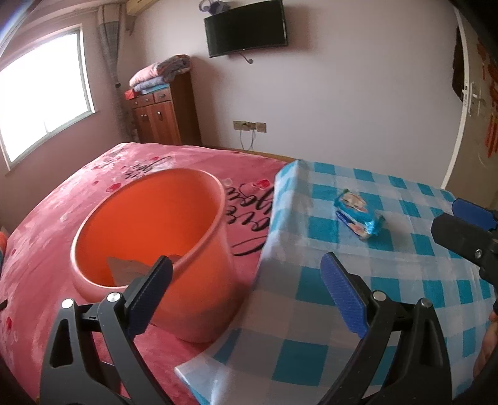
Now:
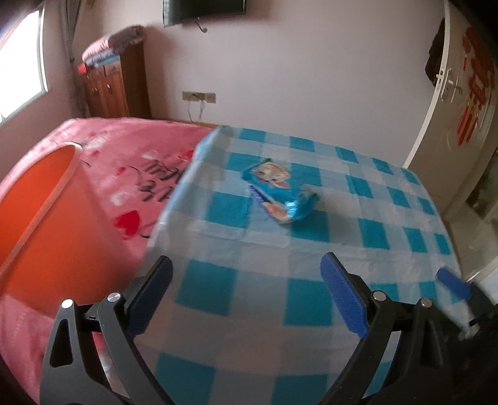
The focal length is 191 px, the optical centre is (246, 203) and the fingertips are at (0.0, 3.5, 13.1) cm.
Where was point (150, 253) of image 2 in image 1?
[268, 263]
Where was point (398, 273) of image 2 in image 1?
[441, 274]
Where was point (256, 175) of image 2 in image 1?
[343, 203]
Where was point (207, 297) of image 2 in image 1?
[319, 293]
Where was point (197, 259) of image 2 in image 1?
[308, 266]
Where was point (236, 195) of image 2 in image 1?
[326, 218]
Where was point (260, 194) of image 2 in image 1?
[345, 217]
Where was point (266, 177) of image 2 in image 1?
[350, 204]
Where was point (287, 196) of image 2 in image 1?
[367, 218]
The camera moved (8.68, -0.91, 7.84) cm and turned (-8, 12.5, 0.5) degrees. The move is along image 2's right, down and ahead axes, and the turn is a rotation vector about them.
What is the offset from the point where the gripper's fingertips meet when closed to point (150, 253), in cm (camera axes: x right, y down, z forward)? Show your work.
Match in image 1: (268, 263)
Lens distortion: too large to triangulate
Depth by eye ≈ 19.8 cm
Right of the camera ≈ -11.2 cm
Down from the camera ≈ 5.8 cm
From the fingertips = (right, down, depth) - fingertips = (-11.2, 5.8, 19.8) - (0.0, 3.5, 13.1) = (-11.2, 2.3, 6.7) cm
Between the fingers? no
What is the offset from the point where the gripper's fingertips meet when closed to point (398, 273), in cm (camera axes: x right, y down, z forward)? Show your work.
Match in image 1: (441, 274)
Lens distortion: too large to triangulate
Depth by eye ≈ 19.9 cm
Right of the camera ≈ 22.4 cm
Down from the camera ≈ 10.3 cm
From the fingertips = (right, down, depth) - fingertips = (22.4, 10.3, 19.9) - (0.0, 3.5, 13.1) = (22.4, 6.8, 6.8) cm
Between the fingers? no
